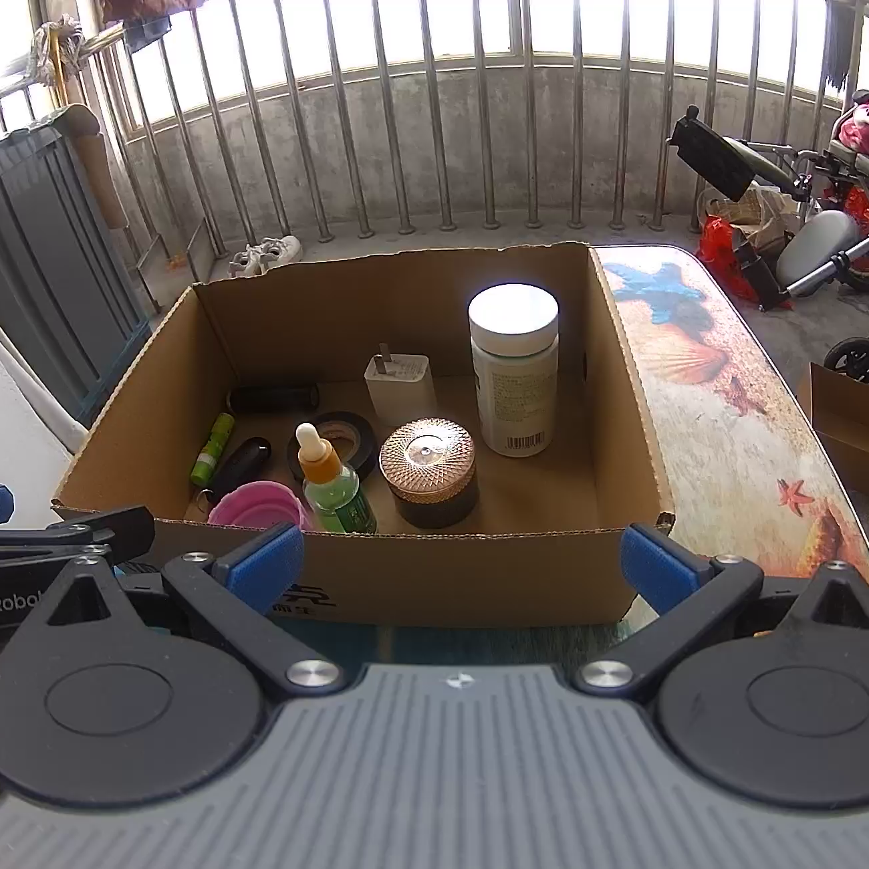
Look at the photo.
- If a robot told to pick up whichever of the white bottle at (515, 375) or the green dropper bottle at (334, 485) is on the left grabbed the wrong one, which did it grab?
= the white bottle
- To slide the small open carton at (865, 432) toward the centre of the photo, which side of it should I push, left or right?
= right
